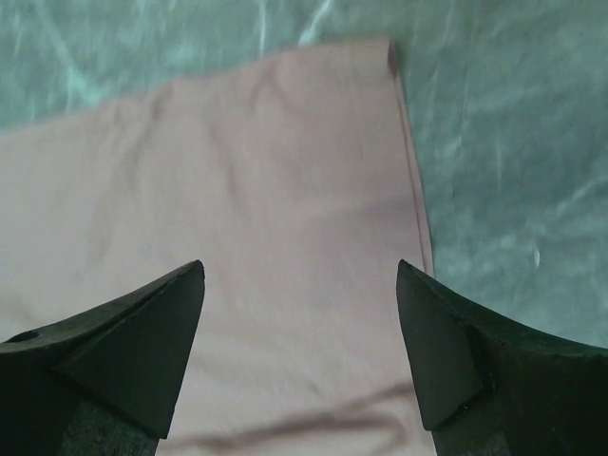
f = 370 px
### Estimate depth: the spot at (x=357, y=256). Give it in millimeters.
240 millimeters.

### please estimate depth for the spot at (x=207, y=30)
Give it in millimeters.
224 millimeters.

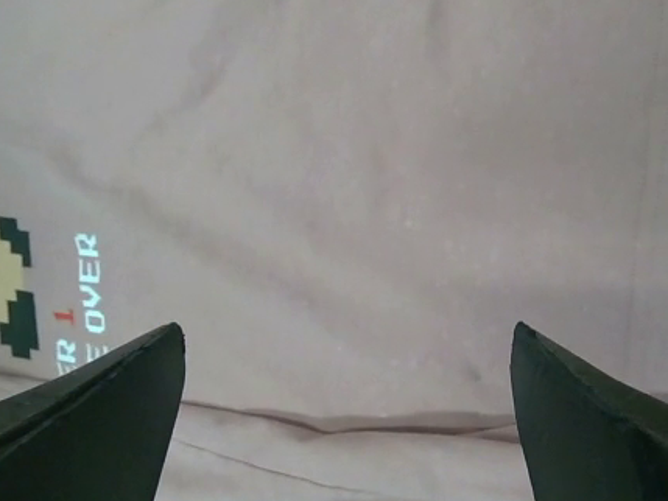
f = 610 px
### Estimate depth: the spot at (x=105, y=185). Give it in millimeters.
320 millimeters.

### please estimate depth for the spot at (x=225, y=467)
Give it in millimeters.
324 millimeters.

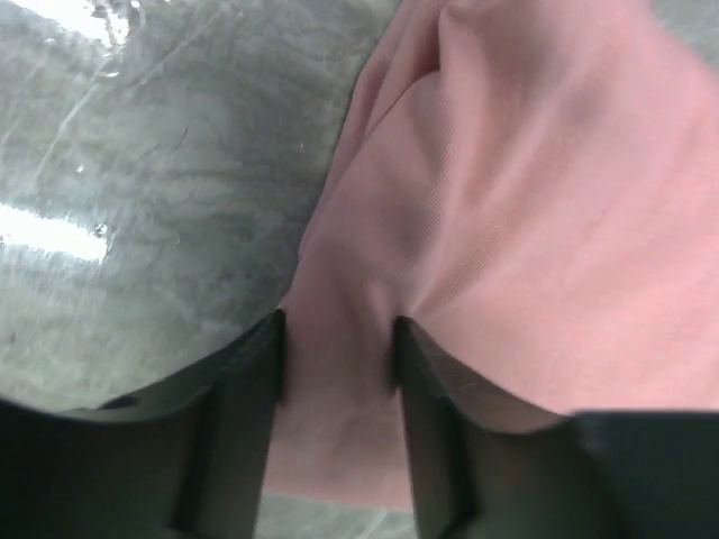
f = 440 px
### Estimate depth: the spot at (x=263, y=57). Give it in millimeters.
126 millimeters.

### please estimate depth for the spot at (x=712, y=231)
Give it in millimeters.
190 millimeters.

